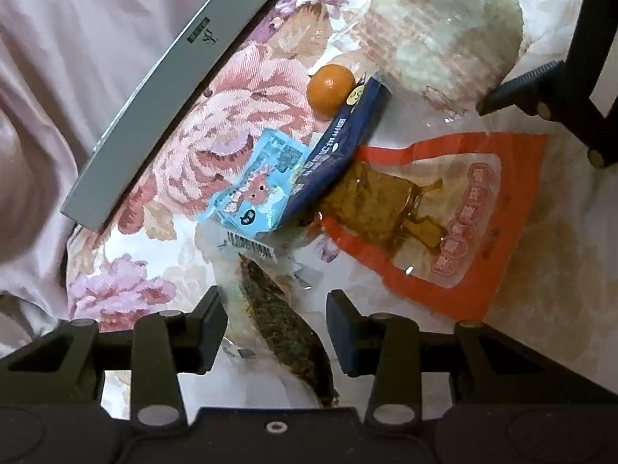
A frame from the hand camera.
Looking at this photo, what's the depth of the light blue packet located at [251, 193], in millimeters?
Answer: The depth of the light blue packet located at [251, 193] is 263 mm.
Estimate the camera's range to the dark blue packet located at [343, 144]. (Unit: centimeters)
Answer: From the lens, the dark blue packet located at [343, 144] is about 23.1 cm away.
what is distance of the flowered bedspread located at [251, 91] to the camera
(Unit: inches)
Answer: The flowered bedspread located at [251, 91] sits 11.7 in from the camera.
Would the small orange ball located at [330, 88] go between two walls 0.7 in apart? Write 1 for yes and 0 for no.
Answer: 0
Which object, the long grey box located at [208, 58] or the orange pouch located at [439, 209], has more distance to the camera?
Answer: Comparing the long grey box located at [208, 58] with the orange pouch located at [439, 209], the object at greater depth is the long grey box.
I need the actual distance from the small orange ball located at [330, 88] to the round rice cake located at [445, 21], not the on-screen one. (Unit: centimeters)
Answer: The segment joining the small orange ball located at [330, 88] and the round rice cake located at [445, 21] has a length of 11.7 cm.
